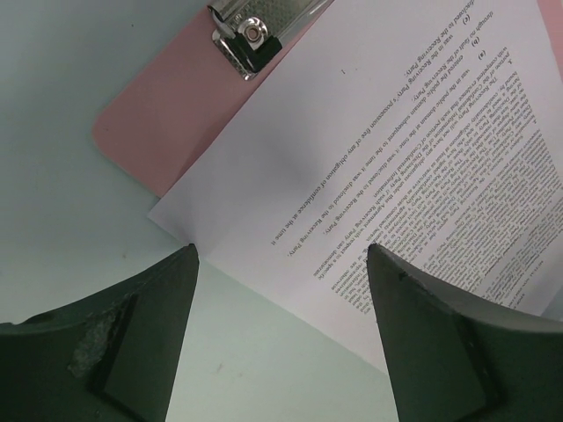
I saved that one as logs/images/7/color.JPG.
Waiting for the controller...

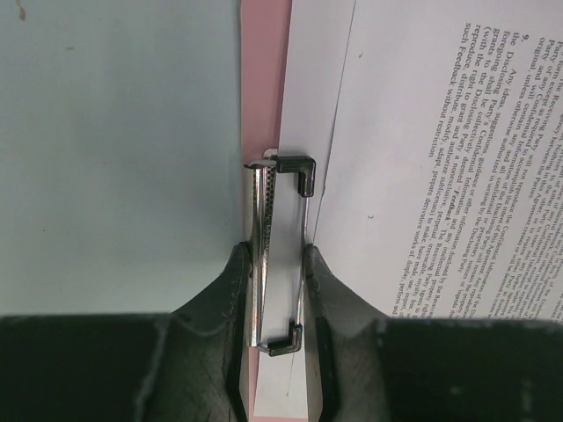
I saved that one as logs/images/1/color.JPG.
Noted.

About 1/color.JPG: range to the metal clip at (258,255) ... 15 cm
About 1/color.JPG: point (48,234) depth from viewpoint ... 14 cm
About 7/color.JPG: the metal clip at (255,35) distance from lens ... 13 cm
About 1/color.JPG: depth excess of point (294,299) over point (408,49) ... 4 cm
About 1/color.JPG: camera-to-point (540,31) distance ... 14 cm
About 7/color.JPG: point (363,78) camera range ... 16 cm
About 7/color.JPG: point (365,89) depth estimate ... 16 cm
